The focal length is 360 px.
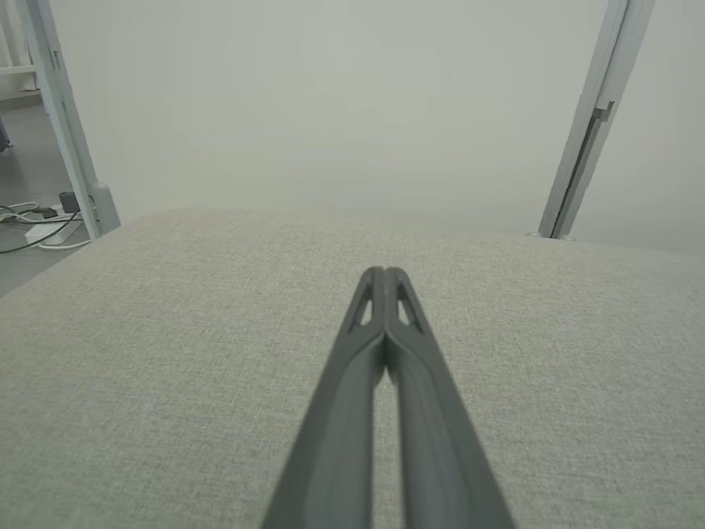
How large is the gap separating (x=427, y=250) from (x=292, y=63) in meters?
0.468

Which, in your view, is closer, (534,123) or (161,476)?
(161,476)

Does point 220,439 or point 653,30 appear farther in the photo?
point 653,30

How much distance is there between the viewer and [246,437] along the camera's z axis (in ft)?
0.670

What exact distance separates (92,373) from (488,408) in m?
0.249

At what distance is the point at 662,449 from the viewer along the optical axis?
18.4 cm

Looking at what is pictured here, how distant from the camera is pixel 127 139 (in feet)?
2.575

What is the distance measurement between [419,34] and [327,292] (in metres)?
0.499

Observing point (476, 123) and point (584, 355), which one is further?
point (476, 123)

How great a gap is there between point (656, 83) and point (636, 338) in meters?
0.538

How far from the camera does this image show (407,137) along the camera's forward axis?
2.178ft

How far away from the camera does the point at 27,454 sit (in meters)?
0.199

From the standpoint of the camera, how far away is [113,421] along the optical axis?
21.6cm

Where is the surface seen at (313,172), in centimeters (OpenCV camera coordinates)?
(-7.8, -18.7, 74.0)

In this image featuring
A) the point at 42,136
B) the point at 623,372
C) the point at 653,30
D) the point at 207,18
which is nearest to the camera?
the point at 623,372

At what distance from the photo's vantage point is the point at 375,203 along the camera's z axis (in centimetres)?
74.9

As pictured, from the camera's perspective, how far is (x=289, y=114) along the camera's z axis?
688 millimetres

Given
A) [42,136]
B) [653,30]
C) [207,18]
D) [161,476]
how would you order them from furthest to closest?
[42,136] > [207,18] > [653,30] > [161,476]

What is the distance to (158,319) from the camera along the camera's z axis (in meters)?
0.288

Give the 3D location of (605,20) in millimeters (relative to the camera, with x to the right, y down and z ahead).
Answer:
(397, -386, 504)

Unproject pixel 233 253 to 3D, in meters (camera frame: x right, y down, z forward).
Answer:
(-0.116, -0.011, 0.372)

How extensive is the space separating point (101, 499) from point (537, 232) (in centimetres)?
75.0

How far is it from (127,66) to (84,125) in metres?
0.179
